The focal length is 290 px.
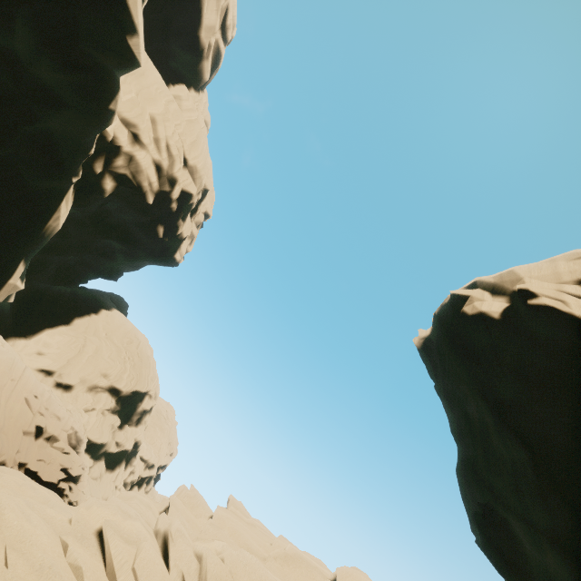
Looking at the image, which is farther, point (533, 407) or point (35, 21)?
point (35, 21)

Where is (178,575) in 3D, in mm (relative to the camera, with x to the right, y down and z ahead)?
(-2070, 5254, 5363)

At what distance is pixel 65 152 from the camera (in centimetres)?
1809

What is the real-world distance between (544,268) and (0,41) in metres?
27.4

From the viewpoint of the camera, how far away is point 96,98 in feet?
52.9

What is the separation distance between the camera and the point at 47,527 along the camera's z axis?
5.27 metres

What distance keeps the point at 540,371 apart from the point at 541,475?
11.2ft

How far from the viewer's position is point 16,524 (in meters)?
4.80

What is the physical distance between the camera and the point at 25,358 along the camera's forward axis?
2412 cm

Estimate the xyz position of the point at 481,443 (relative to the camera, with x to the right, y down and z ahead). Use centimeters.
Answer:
(854, 684, 1298)

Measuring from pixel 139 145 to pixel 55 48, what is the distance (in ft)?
36.1

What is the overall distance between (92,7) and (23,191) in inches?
431

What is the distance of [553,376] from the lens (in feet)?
33.3

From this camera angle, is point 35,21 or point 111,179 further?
point 111,179

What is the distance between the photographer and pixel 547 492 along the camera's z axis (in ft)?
29.9

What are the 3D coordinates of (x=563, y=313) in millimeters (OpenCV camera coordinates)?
(9831, 834, 10469)

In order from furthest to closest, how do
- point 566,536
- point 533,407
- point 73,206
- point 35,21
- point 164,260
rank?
1. point 164,260
2. point 73,206
3. point 35,21
4. point 533,407
5. point 566,536

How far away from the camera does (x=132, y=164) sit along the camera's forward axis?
24984mm

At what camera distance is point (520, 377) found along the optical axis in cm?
1124

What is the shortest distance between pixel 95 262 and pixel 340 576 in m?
39.4

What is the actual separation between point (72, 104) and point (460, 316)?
78.7ft

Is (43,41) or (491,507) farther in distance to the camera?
(43,41)

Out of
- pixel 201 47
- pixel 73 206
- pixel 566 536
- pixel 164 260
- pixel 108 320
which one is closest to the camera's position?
pixel 566 536
